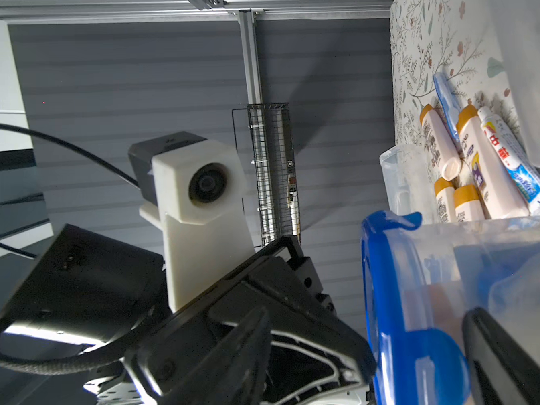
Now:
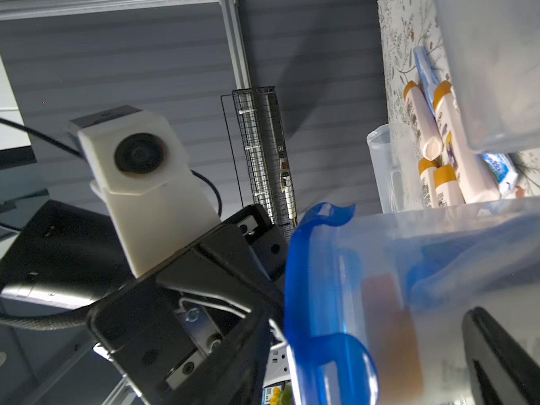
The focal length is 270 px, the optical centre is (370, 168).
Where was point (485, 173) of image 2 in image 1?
[515, 193]
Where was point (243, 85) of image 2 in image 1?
[255, 100]
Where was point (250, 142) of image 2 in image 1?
[257, 156]
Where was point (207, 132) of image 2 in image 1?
hidden
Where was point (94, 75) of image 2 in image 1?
[106, 82]
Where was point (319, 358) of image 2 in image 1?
[415, 352]
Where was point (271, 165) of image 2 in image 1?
[276, 181]
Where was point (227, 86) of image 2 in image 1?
[239, 101]
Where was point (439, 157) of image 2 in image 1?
[456, 178]
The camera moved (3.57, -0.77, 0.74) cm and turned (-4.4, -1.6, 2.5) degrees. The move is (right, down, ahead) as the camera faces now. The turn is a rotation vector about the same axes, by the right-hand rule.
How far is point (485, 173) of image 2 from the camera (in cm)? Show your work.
Same point in image 1: (515, 193)
Lens distortion: small
Corrected for the turn = (515, 193) rotated by (4.4, 1.6, -2.5) degrees = (525, 166)
Disparity in x = 525 - 485 = 40 px
Pixels from centre = 525 - 370 = 155 px
Depth = (focal length × move right - pixels from centre × move ahead) / disparity = (270 × 3.57 - 155 × 0.74) / 40 = (963.9 - 114.7) / 40 = 849.2 / 40 = 21.2 cm
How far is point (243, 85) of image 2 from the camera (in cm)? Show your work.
Same point in image 1: (255, 100)
Lens distortion: small, but non-square pixels can throw off triangulation
Depth ≈ 70.0 cm
